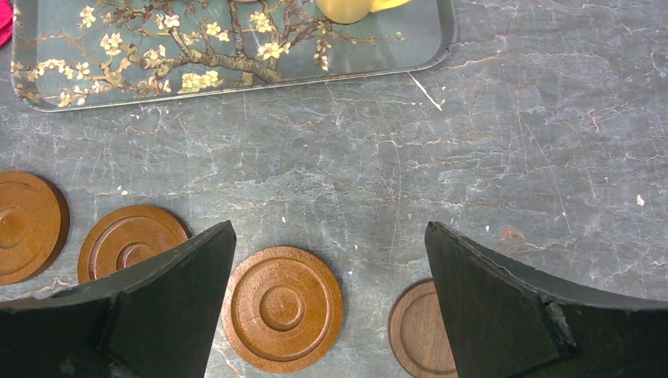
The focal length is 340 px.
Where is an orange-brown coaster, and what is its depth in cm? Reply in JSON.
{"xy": [33, 205], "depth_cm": 32.8}
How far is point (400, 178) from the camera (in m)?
0.325
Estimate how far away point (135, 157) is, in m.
0.340
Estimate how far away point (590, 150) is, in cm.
32.2
